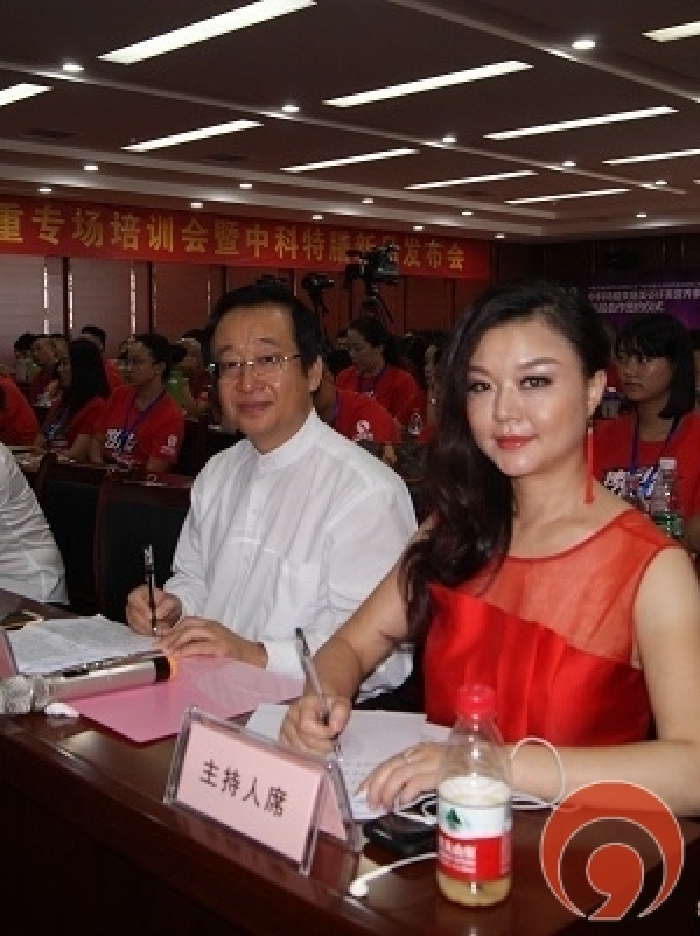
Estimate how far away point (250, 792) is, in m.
1.003
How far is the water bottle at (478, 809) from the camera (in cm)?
91.4
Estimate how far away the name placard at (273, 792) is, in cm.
103.9
